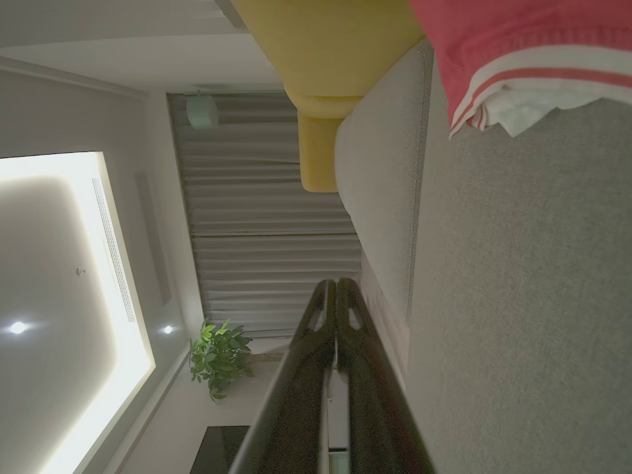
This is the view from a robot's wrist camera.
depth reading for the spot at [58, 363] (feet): 8
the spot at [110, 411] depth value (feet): 9
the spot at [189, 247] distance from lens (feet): 13
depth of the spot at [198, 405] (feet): 10
